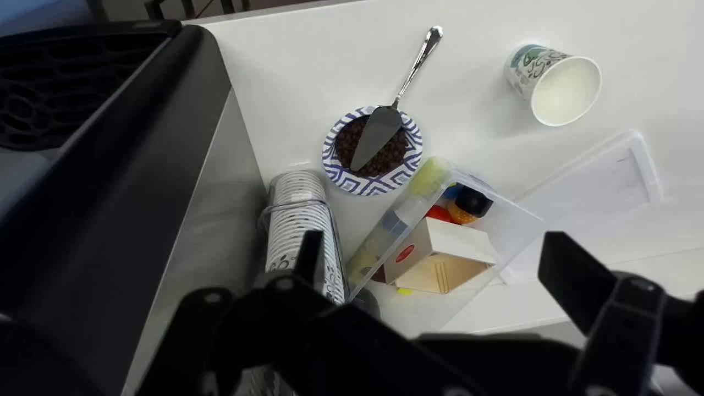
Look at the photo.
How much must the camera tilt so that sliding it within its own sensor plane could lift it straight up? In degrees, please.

54°

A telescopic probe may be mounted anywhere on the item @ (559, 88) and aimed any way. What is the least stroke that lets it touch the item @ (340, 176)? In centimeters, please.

13.9cm

